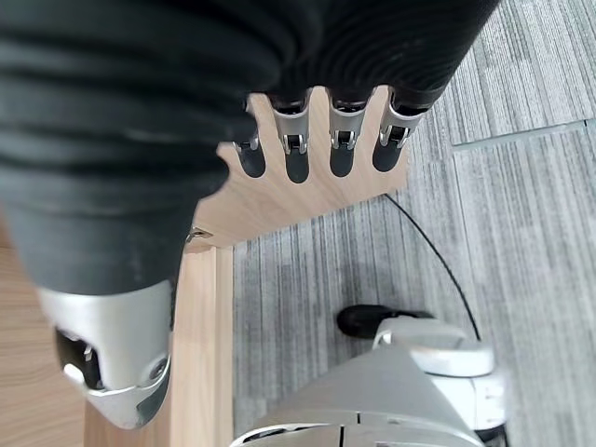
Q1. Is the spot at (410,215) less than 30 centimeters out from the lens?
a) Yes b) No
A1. b

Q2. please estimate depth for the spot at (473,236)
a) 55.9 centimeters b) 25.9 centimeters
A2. a

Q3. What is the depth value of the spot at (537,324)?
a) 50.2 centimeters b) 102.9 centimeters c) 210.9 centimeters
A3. a

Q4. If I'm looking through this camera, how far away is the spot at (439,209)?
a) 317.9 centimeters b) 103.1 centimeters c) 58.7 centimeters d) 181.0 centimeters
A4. c

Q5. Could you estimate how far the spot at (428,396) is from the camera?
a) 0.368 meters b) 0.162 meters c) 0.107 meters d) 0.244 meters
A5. b

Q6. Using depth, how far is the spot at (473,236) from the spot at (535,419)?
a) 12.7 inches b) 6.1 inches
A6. a

